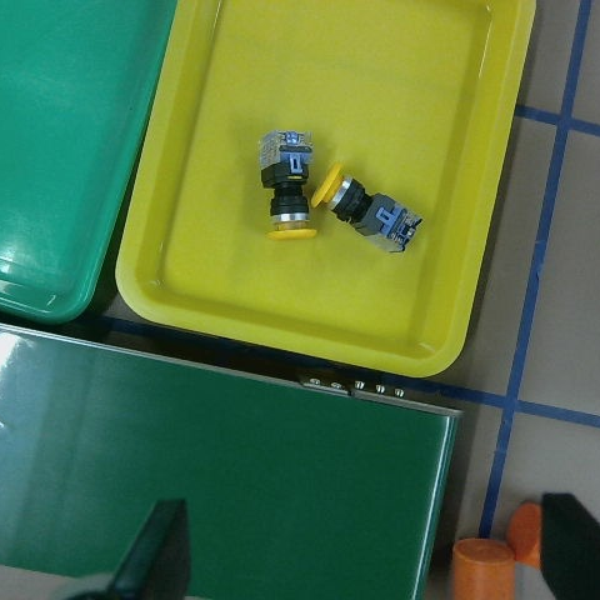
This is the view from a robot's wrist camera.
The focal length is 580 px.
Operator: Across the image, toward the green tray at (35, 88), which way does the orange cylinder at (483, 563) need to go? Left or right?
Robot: left
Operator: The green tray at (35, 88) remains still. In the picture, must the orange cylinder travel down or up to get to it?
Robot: up
